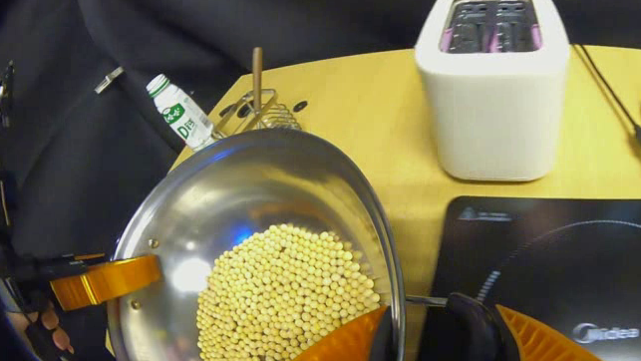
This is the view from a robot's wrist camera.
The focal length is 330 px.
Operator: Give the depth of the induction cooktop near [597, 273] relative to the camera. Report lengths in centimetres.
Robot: The camera is separated from the induction cooktop near [597, 273] by 16.0 centimetres.
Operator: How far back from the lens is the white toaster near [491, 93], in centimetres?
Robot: Relative to the camera, the white toaster near [491, 93] sits at a depth of 20.6 centimetres.
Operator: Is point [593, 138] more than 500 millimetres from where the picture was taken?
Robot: nope
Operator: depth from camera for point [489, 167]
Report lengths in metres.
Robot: The estimated depth of point [489, 167] from the camera is 0.280 metres.
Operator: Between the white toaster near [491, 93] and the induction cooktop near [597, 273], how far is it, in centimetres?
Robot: Taking depth into account, the induction cooktop near [597, 273] and the white toaster near [491, 93] are 17.8 centimetres apart.
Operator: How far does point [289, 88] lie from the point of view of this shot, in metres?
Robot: Point [289, 88] has a depth from the camera of 0.656 metres.
